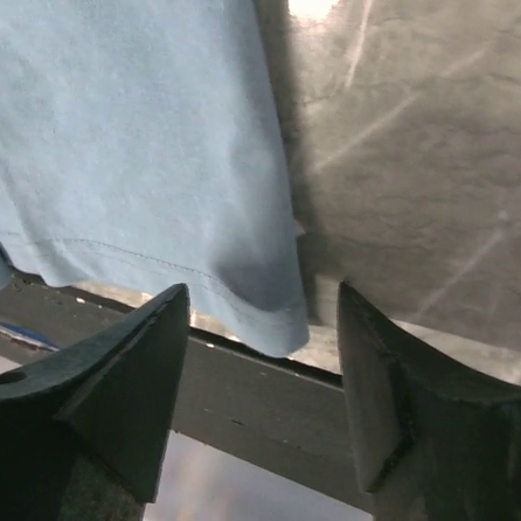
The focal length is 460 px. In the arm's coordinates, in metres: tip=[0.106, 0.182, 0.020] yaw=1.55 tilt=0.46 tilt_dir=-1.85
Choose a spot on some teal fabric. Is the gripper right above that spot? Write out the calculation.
Teal fabric: at (88, 130)
Where the gripper would land: (261, 295)
Error right in the picture ≈ -0.064 m
Error up in the picture ≈ 0.042 m
Picture right, in the arm's axes = (cos(yaw), sin(yaw)) = (cos(1.55), sin(1.55)) = (0.021, 1.000)
Picture up, in the arm's axes = (-sin(yaw), cos(yaw)) = (-1.000, 0.021)
Move = error right × picture right + error up × picture up = -0.064 × (0.021, 1.000) + 0.042 × (-1.000, 0.021) = (-0.043, -0.063) m
Goal = tip + move = (0.106, 0.182) + (-0.043, -0.063) = (0.063, 0.119) m
Distance to move = √((-0.043)² + (-0.063)²) = 0.076 m
Lined up (within 0.02 m)? 0.076 ≥ 0.02, so no
